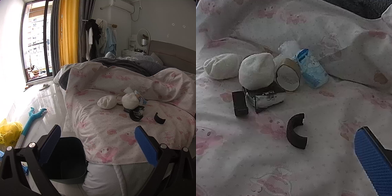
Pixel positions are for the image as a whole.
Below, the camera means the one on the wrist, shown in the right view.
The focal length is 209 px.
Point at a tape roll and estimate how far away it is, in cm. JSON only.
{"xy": [288, 75], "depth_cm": 35.8}
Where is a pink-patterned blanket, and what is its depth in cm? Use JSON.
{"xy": [388, 79], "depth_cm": 34.0}
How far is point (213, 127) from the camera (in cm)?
29.0
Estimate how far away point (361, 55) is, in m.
0.368
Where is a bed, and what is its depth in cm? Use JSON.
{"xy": [338, 181], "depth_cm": 20.9}
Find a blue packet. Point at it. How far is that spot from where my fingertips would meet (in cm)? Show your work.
Where the fingertips would meet: pixel (270, 127), depth ≈ 12.9 cm
Blue packet: pixel (312, 68), depth ≈ 39.0 cm
Ahead = object depth − fingertip depth = 39.0 − 12.9 = 26.1 cm
Right of the fingertips ≈ 8.1 cm
Down from the fingertips ≈ -3.9 cm
Total distance = √(ahead² + right² + down²) = √(26.1² + 8.1² + (-3.9)²) = 27.6 cm
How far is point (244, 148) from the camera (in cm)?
25.5
